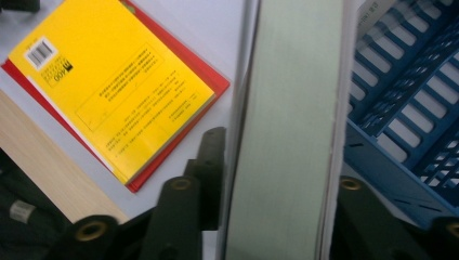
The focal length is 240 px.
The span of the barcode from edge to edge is 3.4 cm.
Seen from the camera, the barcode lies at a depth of 28.3 cm.
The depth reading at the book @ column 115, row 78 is 27.4 cm.
